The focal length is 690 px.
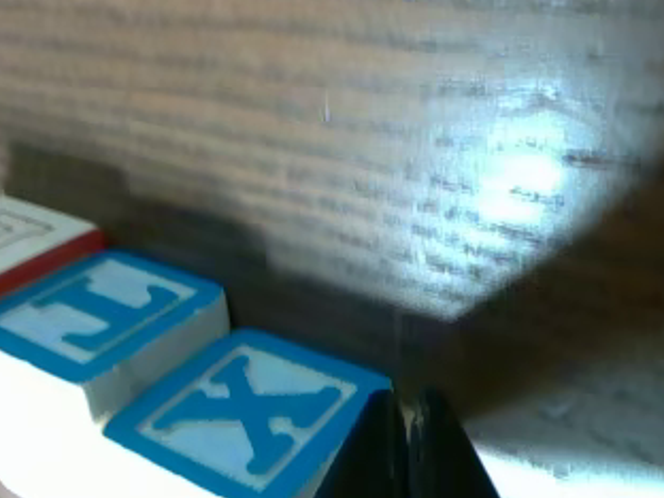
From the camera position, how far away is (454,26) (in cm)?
7.5

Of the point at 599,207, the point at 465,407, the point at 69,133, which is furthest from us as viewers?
the point at 69,133

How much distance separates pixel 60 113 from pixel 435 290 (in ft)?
0.246

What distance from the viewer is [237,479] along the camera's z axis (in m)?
0.089

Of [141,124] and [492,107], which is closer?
[492,107]

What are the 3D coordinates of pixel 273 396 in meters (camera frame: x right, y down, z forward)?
(-0.008, 0.021, 0.101)

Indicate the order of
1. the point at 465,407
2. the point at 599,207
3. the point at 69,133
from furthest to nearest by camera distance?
the point at 69,133, the point at 465,407, the point at 599,207

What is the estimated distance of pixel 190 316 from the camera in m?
0.109

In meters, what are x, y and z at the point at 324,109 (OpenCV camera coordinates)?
(-0.001, -0.018, 0.090)

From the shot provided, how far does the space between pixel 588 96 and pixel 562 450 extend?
0.047 m

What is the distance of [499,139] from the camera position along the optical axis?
77mm

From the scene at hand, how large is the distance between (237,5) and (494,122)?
39mm

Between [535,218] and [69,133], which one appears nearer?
[535,218]

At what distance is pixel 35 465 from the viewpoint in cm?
11.2

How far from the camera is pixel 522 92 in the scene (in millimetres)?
73

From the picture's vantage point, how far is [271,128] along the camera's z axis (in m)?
0.097

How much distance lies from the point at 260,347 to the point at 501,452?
0.130 ft

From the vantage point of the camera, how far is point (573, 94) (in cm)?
7.0

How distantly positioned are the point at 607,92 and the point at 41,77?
0.097 m

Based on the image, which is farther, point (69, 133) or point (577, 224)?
point (69, 133)

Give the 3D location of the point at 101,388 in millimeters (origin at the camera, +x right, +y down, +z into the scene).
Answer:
(-31, 19, 98)

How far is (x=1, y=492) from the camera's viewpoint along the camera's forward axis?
21.5 centimetres
